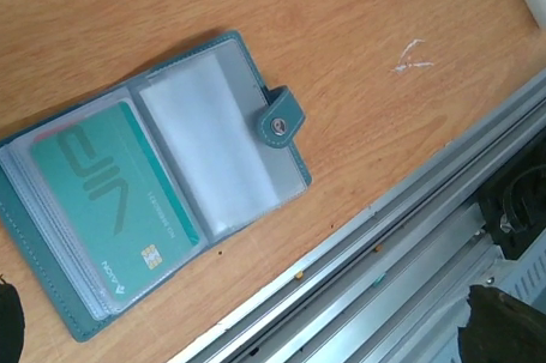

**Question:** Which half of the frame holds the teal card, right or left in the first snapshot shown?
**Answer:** left

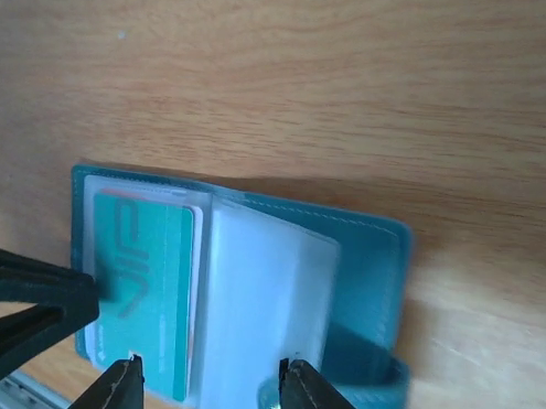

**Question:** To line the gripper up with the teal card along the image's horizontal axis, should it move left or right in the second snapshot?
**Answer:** left

